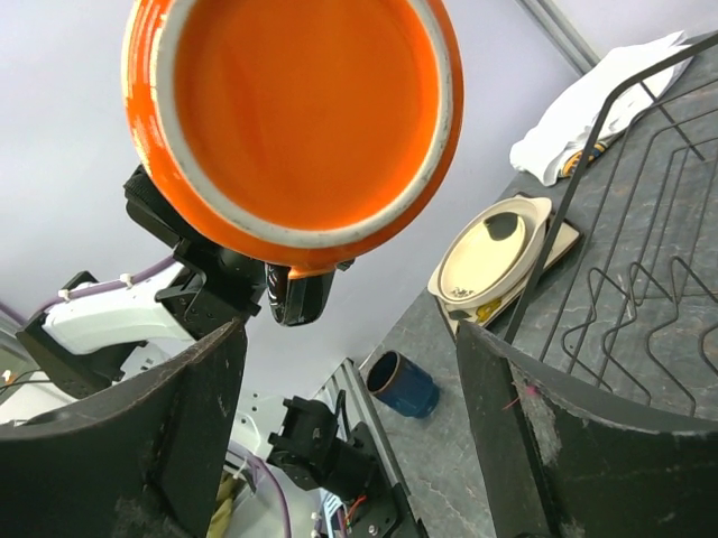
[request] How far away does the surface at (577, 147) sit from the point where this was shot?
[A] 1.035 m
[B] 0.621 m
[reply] [B]
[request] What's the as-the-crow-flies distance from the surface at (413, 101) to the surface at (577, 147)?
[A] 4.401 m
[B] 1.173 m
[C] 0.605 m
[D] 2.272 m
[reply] [C]
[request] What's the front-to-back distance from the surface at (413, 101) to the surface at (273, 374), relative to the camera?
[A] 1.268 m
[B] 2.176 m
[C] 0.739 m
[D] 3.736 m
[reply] [C]
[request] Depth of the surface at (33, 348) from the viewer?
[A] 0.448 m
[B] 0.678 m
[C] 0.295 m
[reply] [A]
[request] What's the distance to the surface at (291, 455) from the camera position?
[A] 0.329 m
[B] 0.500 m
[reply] [B]
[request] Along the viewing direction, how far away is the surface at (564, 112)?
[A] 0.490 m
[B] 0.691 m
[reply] [B]
